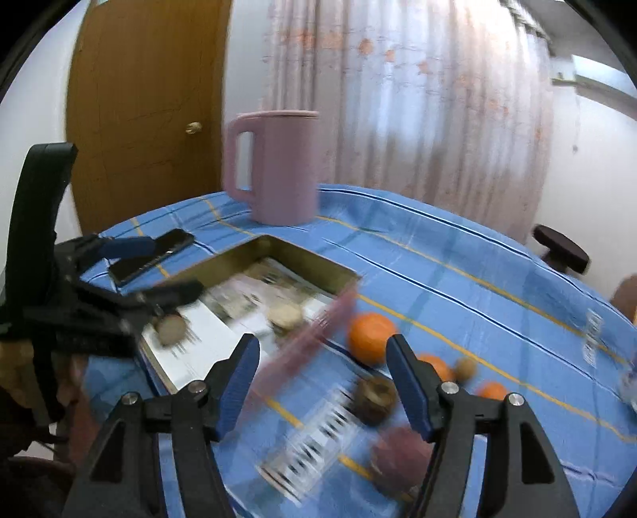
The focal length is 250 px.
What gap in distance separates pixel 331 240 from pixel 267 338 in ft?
0.737

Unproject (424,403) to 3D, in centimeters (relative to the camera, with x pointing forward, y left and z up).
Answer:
(7.0, -3.5, -4.4)

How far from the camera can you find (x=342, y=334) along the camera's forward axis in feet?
0.771

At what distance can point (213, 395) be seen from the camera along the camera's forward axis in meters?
0.070

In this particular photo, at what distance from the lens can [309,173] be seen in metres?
0.415

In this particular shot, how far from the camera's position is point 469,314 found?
0.263m

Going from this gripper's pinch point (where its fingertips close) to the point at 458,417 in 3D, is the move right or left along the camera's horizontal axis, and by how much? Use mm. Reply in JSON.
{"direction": "right", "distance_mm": 42}

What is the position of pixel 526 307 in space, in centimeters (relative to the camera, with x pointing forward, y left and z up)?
(27.2, -31.1, -4.9)

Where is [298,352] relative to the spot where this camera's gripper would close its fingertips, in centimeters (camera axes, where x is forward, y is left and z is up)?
(5.2, 1.8, -2.3)

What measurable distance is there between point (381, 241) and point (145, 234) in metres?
0.430

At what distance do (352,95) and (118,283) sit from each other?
1101 mm

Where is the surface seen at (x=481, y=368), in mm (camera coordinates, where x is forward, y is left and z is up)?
(196, -162, -95)

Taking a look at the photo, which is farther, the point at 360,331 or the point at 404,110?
the point at 404,110

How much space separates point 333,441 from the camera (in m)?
0.145

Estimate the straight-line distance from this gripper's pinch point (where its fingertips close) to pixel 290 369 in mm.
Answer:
71

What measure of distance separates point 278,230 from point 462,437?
0.414m

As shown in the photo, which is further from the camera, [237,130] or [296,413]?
[237,130]

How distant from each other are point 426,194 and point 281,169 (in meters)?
1.160

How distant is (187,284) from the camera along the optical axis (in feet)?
0.451

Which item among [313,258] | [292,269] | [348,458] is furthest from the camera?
[292,269]

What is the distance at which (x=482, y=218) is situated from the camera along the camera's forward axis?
1494 millimetres

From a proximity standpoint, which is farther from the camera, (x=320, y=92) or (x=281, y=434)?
(x=320, y=92)

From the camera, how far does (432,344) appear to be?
0.740ft

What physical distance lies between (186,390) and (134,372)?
0.166 m

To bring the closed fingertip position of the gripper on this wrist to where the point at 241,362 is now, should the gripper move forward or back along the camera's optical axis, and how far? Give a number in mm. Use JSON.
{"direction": "back", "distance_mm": 38}

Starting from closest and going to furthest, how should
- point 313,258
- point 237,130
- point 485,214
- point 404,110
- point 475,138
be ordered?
point 313,258 → point 237,130 → point 404,110 → point 475,138 → point 485,214

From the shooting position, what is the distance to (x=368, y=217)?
17.61 inches
